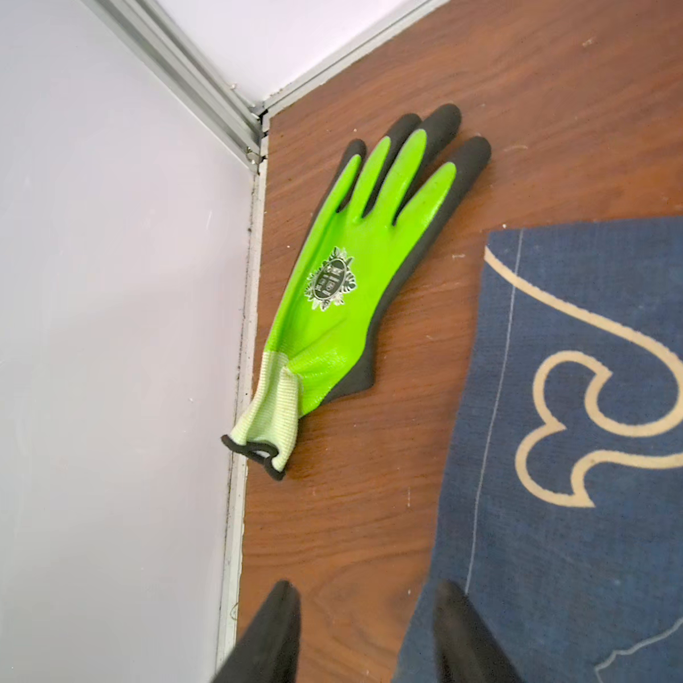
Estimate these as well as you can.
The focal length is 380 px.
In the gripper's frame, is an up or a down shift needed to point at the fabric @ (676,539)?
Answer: Down.
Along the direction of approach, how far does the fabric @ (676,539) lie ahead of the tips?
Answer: 0.037 meters.
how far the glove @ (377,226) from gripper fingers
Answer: 0.188 meters.
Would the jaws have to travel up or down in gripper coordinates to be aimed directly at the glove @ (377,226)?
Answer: Up.
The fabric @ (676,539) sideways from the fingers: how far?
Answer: 0.120 meters right.
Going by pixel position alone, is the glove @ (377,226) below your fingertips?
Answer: No.
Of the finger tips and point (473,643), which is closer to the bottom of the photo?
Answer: Point (473,643).
